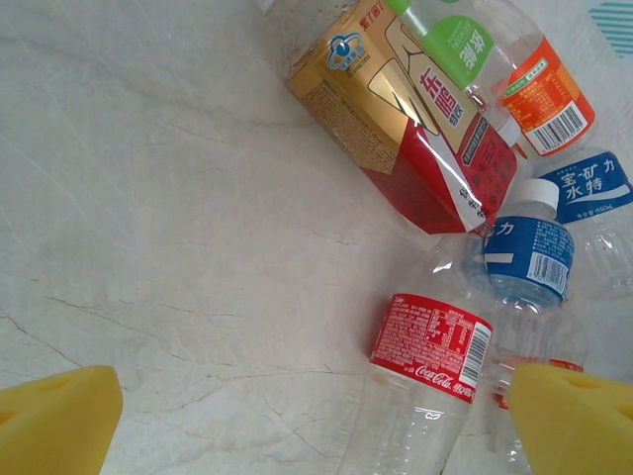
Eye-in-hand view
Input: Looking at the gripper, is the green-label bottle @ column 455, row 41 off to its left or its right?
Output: Right for the green-label bottle @ column 455, row 41.
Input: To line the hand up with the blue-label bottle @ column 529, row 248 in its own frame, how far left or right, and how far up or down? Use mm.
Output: It's 147 mm right and 48 mm down in the gripper's frame.
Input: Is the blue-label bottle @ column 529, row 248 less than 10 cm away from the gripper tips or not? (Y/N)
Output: N
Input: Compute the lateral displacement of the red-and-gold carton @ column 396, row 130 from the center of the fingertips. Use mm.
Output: That's 43 mm right.
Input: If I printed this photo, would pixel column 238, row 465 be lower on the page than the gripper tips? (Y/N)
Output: Y.
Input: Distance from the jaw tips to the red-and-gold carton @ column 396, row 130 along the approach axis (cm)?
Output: Looks like 13.5 cm.
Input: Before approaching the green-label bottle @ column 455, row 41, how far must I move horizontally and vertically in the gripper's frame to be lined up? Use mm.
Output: Shift 84 mm right and 77 mm up.
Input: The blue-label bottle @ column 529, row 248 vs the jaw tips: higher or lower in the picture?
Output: In the picture, the blue-label bottle @ column 529, row 248 appears higher than the jaw tips.
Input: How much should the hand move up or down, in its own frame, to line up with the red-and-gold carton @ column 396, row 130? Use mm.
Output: It's 35 mm up.
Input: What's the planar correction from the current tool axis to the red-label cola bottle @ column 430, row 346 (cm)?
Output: Shift 6.4 cm right and 7.2 cm down.
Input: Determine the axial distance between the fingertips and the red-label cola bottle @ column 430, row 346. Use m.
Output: I'd say 0.095 m.
